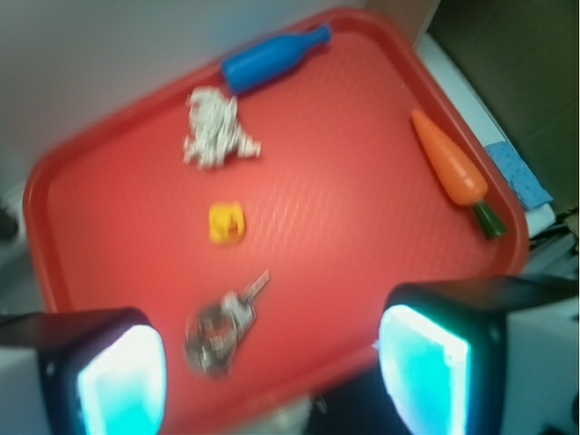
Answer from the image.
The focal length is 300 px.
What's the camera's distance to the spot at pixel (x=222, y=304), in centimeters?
25.2cm.
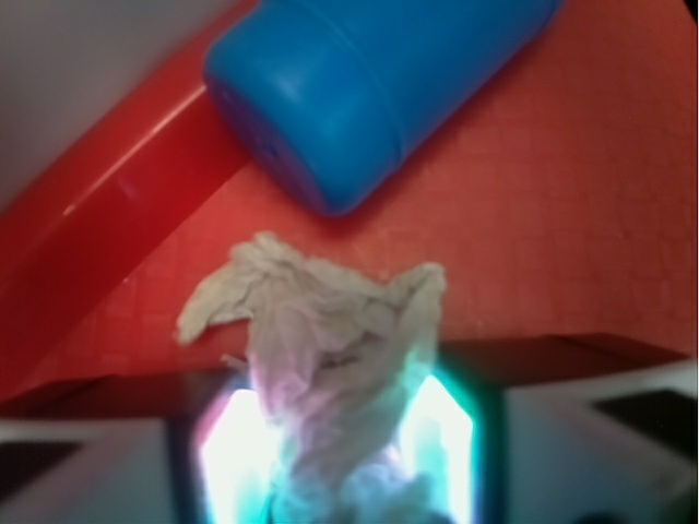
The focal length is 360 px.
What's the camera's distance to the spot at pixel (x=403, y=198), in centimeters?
7.2cm.
